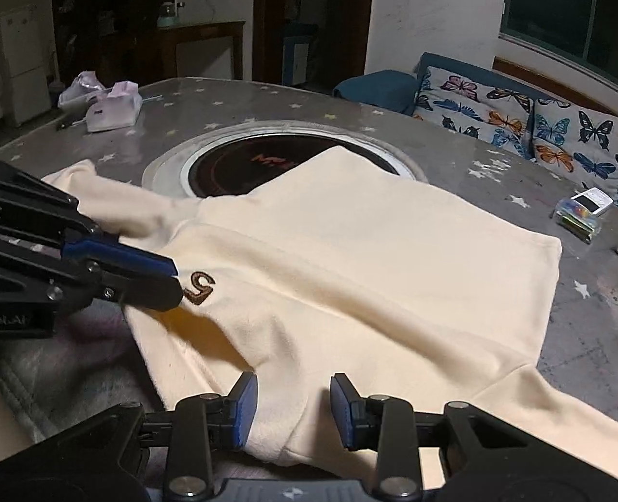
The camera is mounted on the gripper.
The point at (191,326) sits 16.0 centimeters from the camera.
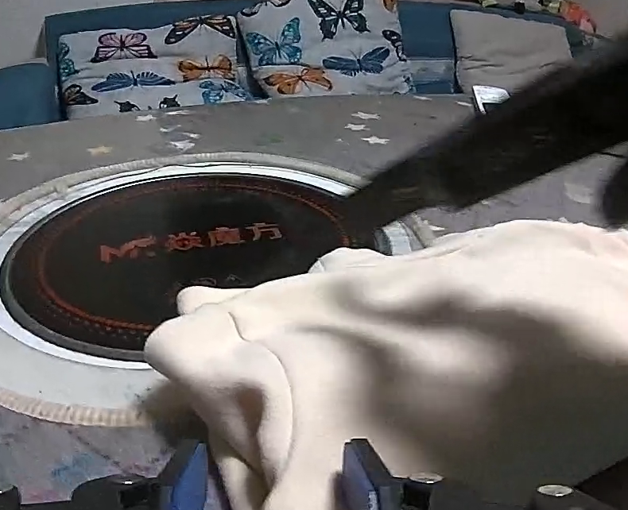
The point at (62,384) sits 23.3 centimeters from the camera.
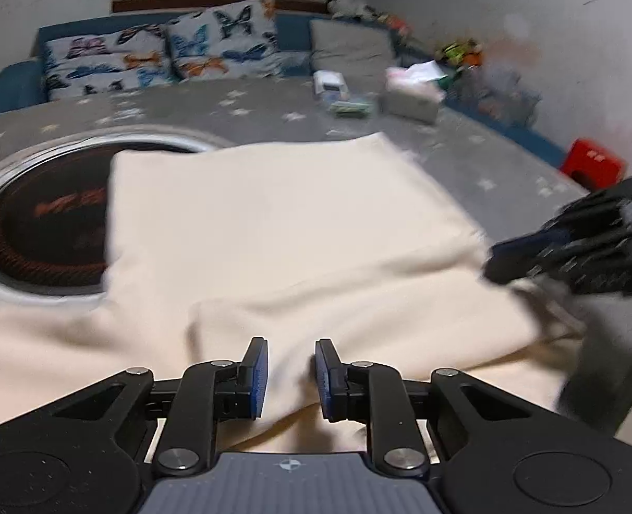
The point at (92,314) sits 16.8 centimeters from the camera.
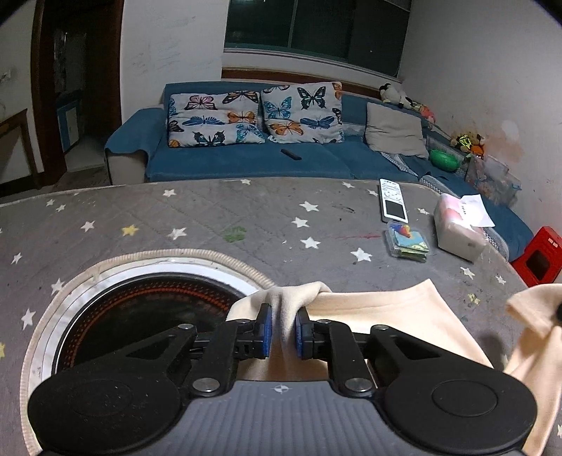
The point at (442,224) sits 38.1 centimeters from the camera.
